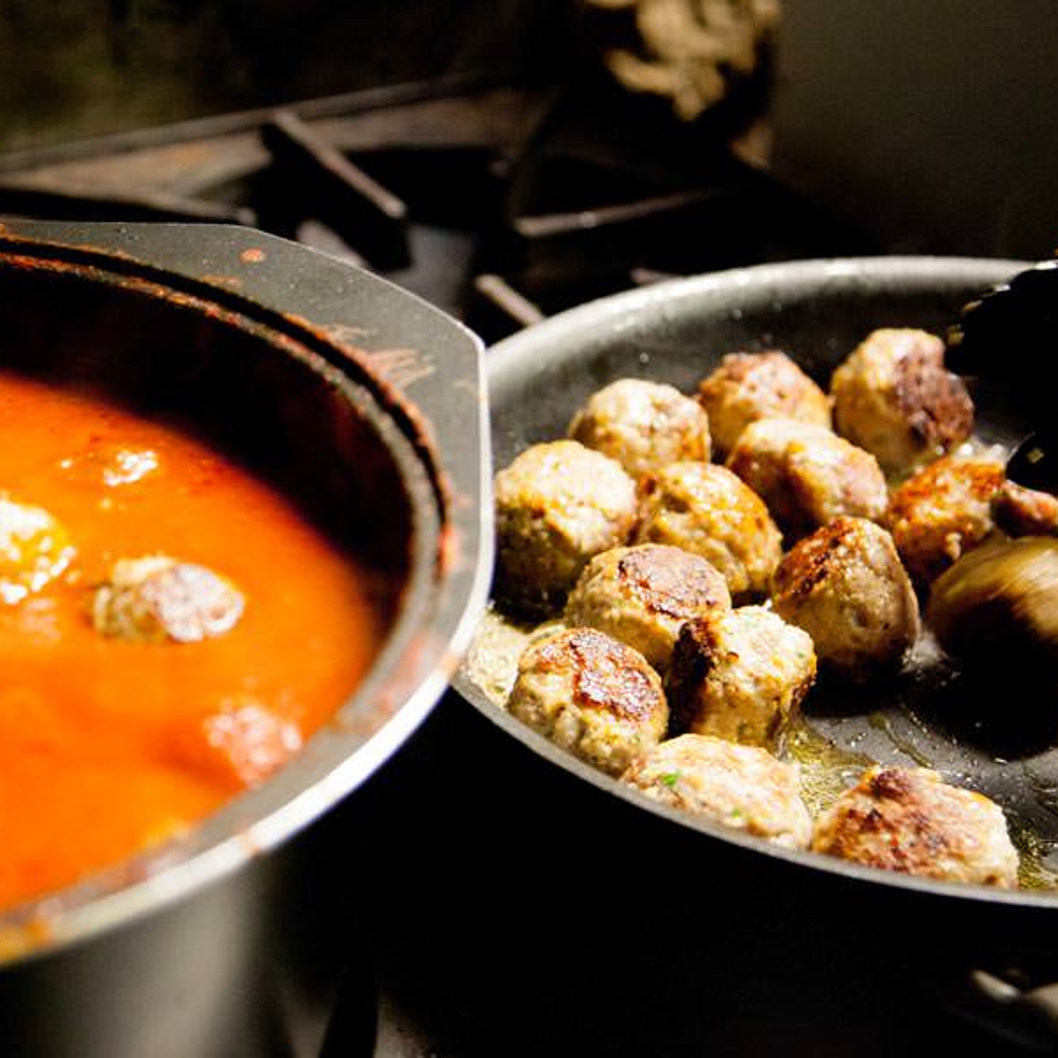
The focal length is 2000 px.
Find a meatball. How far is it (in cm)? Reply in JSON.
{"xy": [919, 829], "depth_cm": 42.6}
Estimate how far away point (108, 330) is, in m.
0.44
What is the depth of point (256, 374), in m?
0.42
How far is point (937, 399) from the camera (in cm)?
56.1
